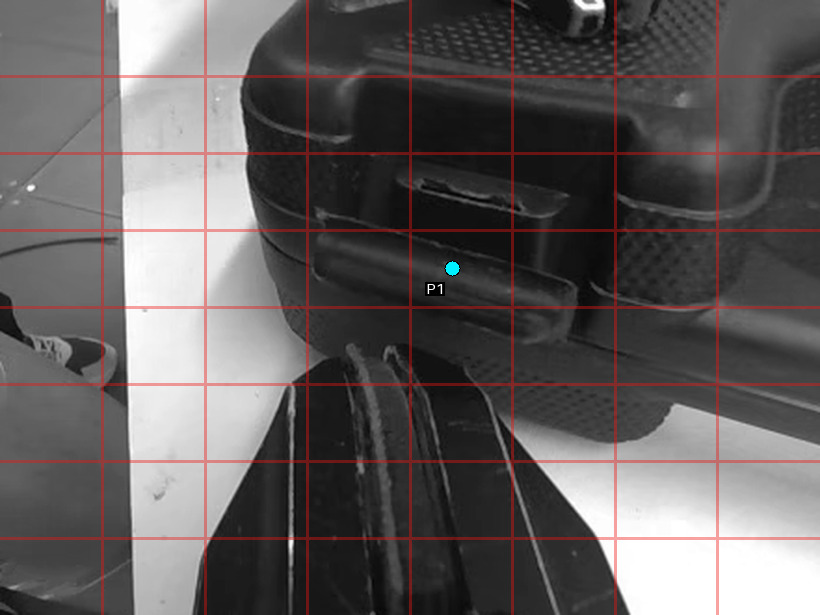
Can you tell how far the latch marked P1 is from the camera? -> 3 in.
